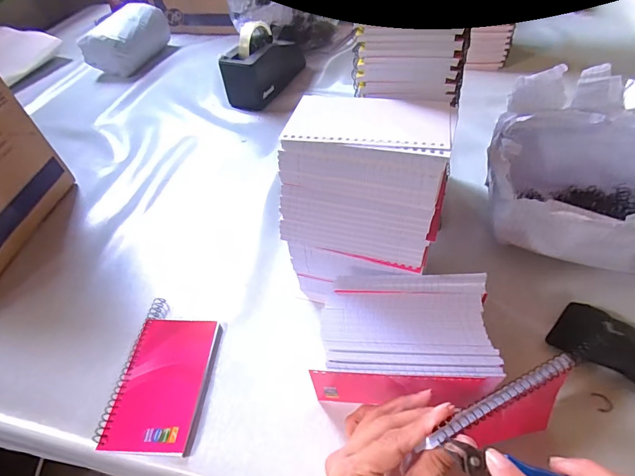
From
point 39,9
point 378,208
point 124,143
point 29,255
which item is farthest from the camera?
point 39,9

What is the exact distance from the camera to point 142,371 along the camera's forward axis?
0.38 metres

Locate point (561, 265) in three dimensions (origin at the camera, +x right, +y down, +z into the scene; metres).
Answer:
(0.274, 0.031, 0.431)

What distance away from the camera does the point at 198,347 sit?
0.40 meters

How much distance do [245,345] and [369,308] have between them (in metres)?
0.15

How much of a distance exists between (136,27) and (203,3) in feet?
0.70

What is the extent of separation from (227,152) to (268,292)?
0.32 metres

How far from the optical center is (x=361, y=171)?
11.89 inches

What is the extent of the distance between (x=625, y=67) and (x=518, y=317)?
23.45 inches

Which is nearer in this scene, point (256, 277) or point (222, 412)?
point (222, 412)

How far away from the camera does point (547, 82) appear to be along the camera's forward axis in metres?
0.44

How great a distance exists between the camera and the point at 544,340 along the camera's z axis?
0.37 metres

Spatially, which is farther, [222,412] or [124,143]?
[124,143]

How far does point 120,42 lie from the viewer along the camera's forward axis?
0.82m

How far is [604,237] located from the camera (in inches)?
13.43

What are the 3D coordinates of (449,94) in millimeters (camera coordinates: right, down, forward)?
(120, -130, 348)

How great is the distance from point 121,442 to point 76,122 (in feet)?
2.06

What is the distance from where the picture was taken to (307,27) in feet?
2.85

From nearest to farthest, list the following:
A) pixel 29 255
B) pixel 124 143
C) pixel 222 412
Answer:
pixel 222 412, pixel 29 255, pixel 124 143

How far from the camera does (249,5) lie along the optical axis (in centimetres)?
79.7

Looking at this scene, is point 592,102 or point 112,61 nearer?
point 592,102

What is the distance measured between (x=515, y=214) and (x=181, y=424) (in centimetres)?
39.0

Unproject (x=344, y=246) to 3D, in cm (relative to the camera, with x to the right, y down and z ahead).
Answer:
(2.4, 0.8, 34.5)
